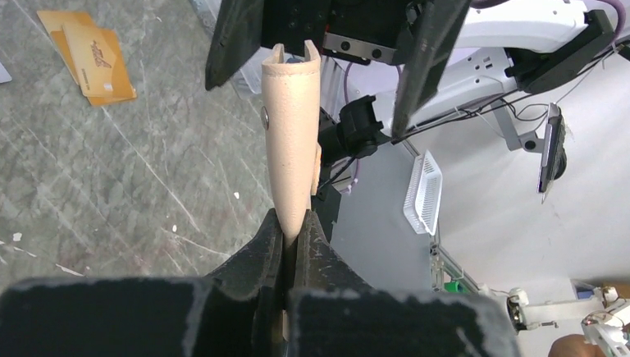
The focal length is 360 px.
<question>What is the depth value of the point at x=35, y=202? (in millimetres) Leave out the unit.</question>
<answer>310</answer>
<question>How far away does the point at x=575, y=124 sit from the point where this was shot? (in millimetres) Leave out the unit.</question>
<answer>1126</answer>
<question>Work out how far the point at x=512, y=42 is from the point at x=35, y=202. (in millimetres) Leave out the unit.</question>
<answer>495</answer>
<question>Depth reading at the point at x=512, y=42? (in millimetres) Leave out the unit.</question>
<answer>378</answer>
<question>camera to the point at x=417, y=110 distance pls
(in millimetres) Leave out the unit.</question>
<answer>161</answer>
